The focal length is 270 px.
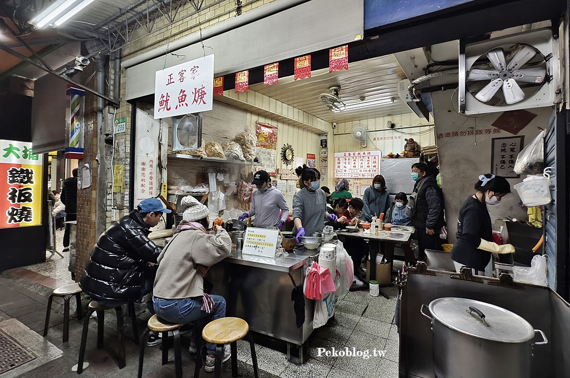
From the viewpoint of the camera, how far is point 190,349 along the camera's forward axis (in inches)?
112

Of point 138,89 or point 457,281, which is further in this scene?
point 138,89

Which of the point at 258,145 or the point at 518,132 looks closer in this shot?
the point at 518,132

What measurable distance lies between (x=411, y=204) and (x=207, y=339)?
4212 mm

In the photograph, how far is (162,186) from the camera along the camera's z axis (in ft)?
14.2

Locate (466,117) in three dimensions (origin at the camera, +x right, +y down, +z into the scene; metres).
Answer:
(2.91, -1.15, 4.34)

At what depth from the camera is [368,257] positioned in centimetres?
582

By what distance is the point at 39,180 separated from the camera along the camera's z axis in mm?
5816

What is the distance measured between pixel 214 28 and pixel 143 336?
325cm

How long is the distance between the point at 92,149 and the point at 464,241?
5.37 metres

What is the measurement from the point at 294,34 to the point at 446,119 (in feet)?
10.3

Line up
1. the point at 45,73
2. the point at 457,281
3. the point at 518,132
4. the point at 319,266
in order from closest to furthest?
the point at 457,281 < the point at 319,266 < the point at 518,132 < the point at 45,73

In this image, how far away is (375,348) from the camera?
288 cm

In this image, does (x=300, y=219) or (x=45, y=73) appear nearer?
(x=300, y=219)

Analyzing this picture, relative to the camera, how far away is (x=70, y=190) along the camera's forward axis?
237 inches

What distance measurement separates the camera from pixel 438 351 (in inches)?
64.6

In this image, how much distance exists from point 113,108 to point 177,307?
3.53 metres

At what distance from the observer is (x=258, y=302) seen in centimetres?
295

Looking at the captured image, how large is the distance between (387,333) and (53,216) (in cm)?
776

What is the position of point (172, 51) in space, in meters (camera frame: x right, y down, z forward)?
(-1.47, -1.80, 3.55)

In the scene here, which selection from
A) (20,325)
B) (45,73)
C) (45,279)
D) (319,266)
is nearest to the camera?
(319,266)

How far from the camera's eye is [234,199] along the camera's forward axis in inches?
239

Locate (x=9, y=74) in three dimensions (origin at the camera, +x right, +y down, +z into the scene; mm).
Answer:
(-5912, -2451, 5816)
